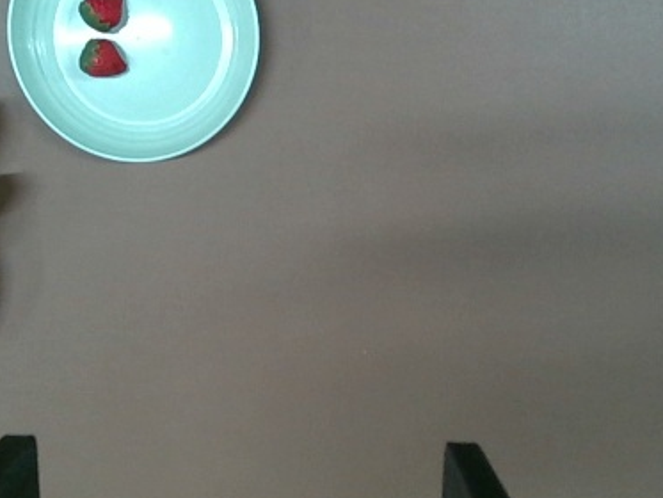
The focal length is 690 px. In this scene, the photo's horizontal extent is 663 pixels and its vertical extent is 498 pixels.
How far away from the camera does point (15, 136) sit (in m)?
0.56

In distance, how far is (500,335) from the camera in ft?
2.13

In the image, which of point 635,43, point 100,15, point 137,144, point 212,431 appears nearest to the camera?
point 100,15

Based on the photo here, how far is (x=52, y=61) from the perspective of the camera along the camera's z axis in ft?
1.77

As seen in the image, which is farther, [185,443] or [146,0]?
[185,443]

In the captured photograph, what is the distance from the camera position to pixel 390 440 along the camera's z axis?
2.193 ft

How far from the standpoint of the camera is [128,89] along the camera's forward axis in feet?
1.82

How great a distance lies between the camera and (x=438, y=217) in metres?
0.61

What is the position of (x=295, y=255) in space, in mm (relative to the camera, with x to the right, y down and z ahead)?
(-32, 5, 611)

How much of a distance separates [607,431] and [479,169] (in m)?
0.29

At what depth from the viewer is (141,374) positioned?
0.63 m

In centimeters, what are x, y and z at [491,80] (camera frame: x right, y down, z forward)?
(13.5, -14.3, 58.9)

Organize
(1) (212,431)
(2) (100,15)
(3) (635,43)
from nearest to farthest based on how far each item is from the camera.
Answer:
(2) (100,15) → (3) (635,43) → (1) (212,431)

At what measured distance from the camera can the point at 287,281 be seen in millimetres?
617

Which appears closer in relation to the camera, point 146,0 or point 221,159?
point 146,0

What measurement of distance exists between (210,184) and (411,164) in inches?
6.86

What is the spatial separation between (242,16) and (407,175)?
0.634 ft

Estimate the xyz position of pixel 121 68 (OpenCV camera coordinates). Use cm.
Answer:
(-17.1, -14.7, 54.4)

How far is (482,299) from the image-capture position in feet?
2.10

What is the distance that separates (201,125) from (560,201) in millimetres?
321

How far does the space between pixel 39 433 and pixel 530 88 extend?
0.54 metres

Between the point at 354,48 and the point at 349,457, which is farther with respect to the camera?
the point at 349,457

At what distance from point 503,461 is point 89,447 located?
1.300 feet
